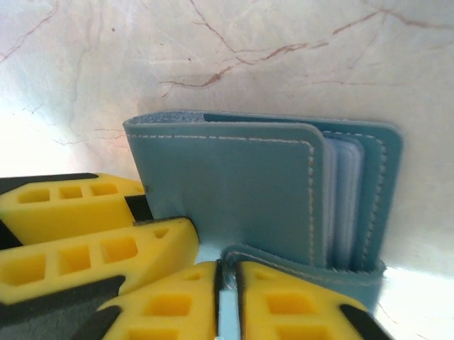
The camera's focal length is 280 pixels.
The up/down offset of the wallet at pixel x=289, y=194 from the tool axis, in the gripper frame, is thirty-four millimetres up.
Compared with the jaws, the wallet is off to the right.
